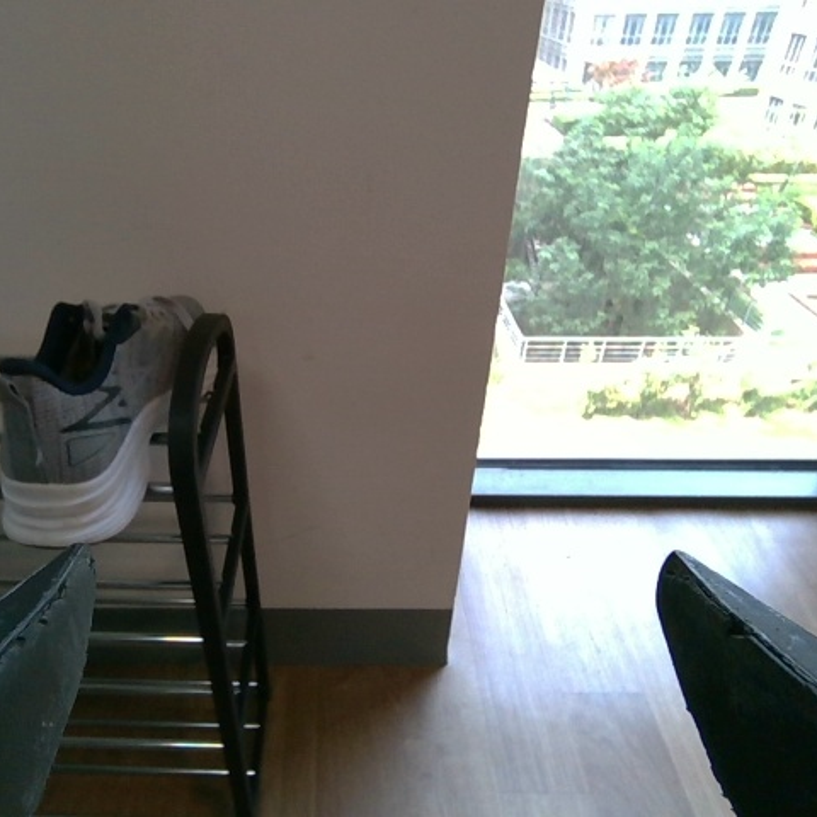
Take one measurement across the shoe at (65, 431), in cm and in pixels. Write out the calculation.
True span ≈ 16.3 cm
Edges: (30, 543), (104, 308)
Apparent span = √((104 - 30)² + (543 - 308)²) = 246 px
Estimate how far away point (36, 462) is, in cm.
40.1
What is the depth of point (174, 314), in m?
0.524
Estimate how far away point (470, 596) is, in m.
1.039
